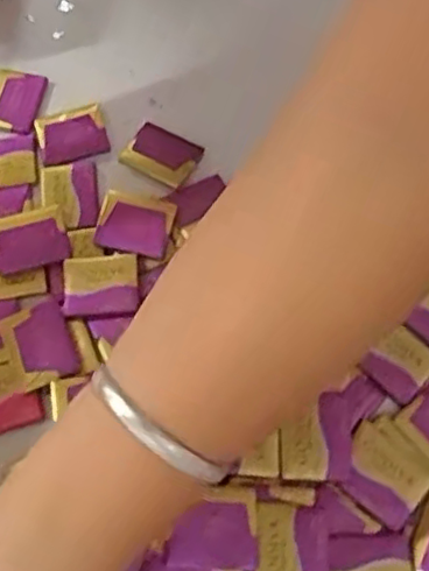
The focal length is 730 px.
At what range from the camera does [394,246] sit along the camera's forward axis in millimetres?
218

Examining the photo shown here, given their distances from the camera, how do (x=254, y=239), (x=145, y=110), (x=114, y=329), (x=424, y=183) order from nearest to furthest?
(x=424, y=183)
(x=254, y=239)
(x=114, y=329)
(x=145, y=110)

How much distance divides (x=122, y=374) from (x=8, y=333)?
0.132 m

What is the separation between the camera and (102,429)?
0.258m

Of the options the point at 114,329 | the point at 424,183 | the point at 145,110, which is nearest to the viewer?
the point at 424,183

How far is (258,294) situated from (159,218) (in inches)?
6.72

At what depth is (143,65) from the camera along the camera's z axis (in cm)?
43.1

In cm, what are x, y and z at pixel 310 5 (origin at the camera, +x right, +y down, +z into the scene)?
(6.1, -17.6, 44.5)

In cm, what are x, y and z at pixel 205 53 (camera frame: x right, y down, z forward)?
(-0.5, -14.3, 43.6)

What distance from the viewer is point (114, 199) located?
39.7cm

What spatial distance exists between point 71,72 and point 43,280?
0.437ft

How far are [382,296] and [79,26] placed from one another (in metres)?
0.306

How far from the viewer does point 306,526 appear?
0.338 metres

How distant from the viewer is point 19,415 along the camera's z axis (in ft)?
1.212

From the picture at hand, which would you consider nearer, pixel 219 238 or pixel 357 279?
pixel 357 279

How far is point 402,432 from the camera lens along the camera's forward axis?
365mm

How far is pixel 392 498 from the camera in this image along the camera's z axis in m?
0.349

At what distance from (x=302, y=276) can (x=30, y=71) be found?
27.7 cm

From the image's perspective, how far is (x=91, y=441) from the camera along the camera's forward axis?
0.844ft

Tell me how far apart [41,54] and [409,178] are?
29.9cm

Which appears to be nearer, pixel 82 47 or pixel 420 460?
pixel 420 460

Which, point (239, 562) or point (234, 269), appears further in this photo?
point (239, 562)

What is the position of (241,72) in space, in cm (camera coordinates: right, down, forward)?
(1.7, -12.9, 43.3)
